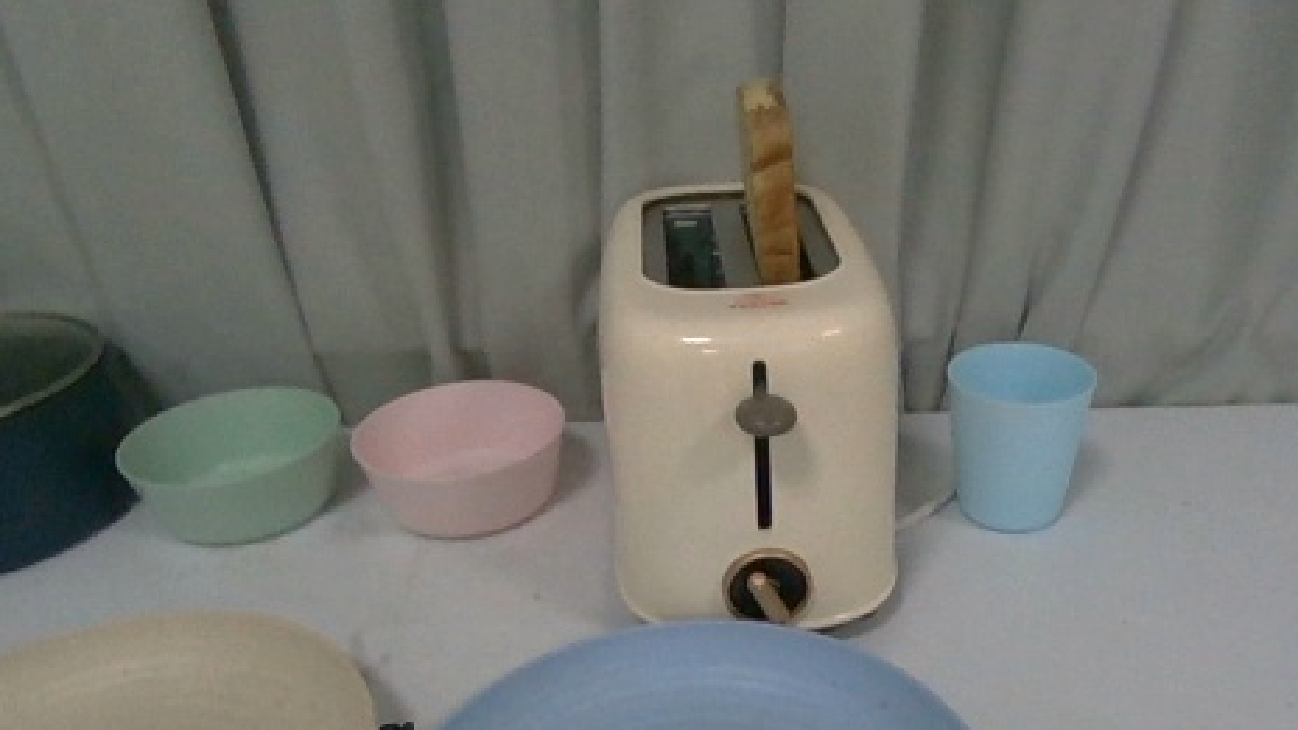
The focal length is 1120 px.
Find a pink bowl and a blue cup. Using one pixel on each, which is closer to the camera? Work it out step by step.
Pink bowl: at (454, 454), depth ~ 67.6 cm
Blue cup: at (1008, 404), depth ~ 56.2 cm
Compare the depths: 56.2 < 67.6
Answer: blue cup
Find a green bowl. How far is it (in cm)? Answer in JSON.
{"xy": [219, 440], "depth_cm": 66.8}
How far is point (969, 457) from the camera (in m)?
0.597
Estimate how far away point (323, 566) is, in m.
0.590
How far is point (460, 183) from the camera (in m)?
0.628
